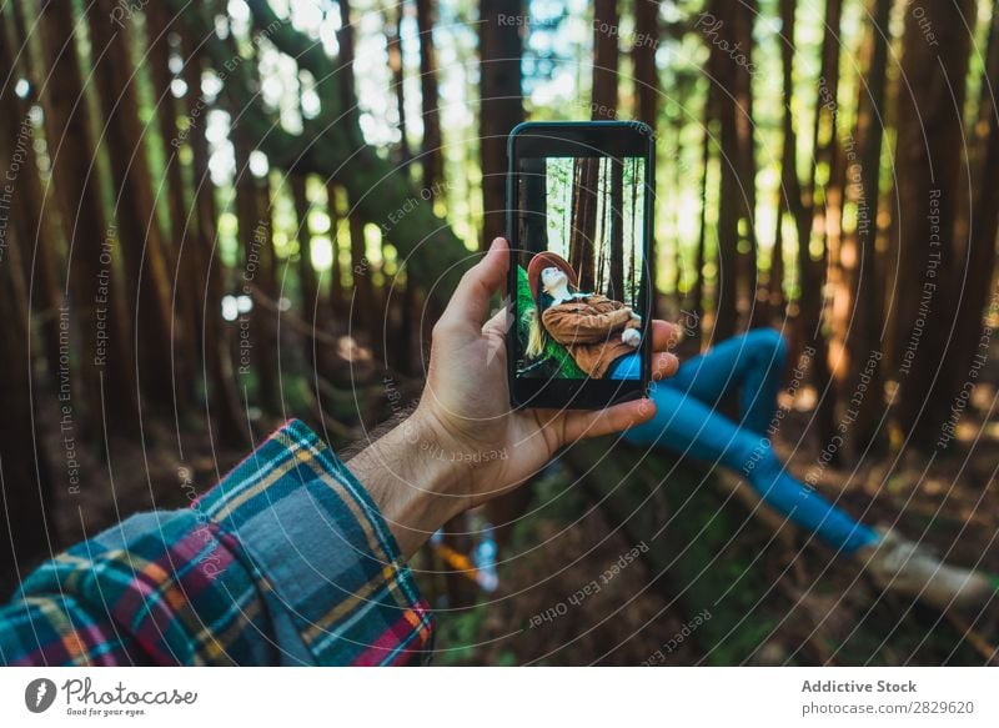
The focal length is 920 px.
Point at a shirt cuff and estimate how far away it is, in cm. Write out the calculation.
Location: (322, 552)
Edge pixels: (250, 455), (402, 662)
Size in pixels = sqrt((402 - 250)^2 + (662 - 455)^2) = 257 px
True size ≈ 12.1 cm
Distance from the camera = focal length * true size / size in pixels = 920 * 12.1 / 257 = 43.3 cm
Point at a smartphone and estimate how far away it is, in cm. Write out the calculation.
Location: (580, 264)
Edge pixels: (577, 408), (585, 121)
Size in pixels = sqrt((585 - 577)^2 + (408 - 121)^2) = 287 px
True size ≈ 14.5 cm
Distance from the camera = focal length * true size / size in pixels = 920 * 14.5 / 287 = 46.5 cm
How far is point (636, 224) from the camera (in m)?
0.459
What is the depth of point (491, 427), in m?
0.493
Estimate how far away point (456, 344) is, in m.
0.481
